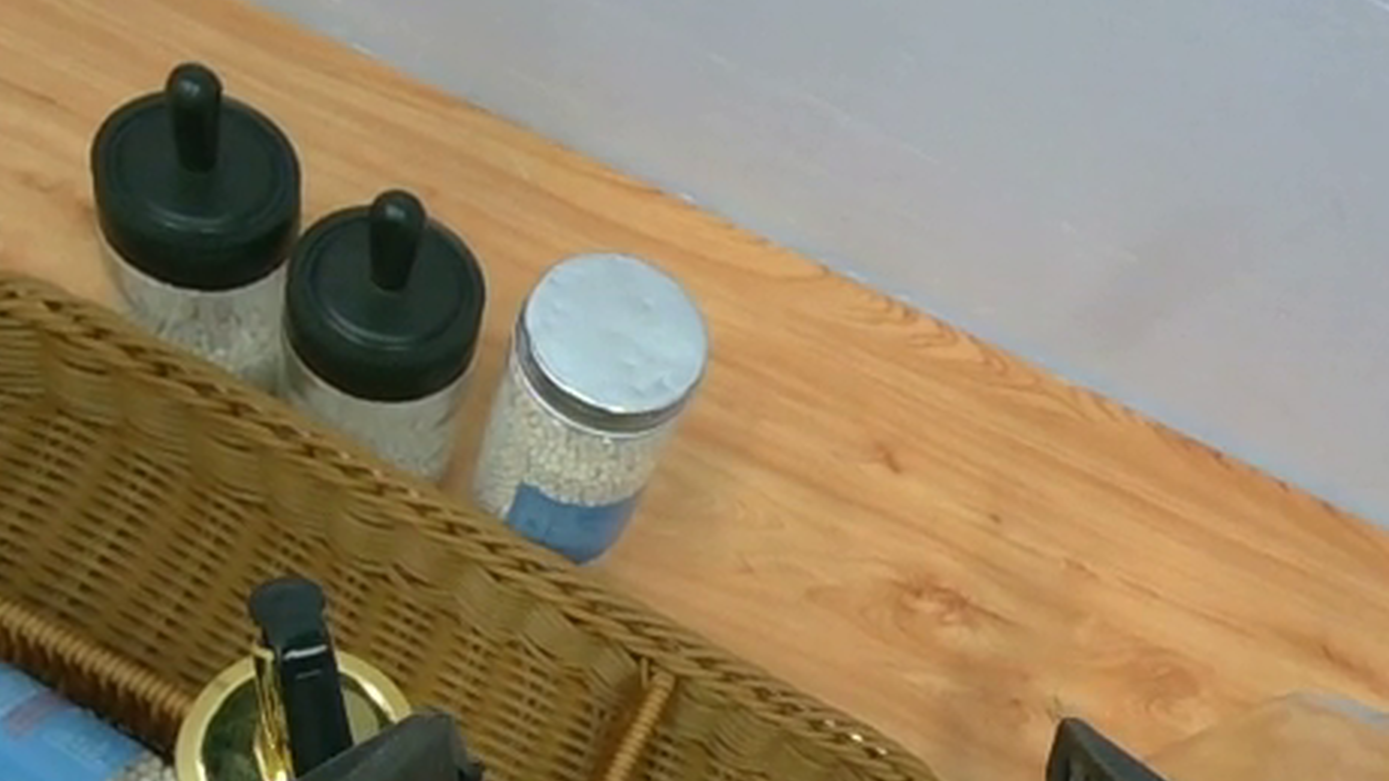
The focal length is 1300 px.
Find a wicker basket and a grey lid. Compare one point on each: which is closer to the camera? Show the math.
Wicker basket: pixel (1, 456), depth: about 44.6 cm
Grey lid: pixel (613, 333), depth: about 38.7 cm
Depths: 38.7 < 44.6
Answer: grey lid
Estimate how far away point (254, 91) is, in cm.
55.1
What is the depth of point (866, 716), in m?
0.54
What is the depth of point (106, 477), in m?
0.46
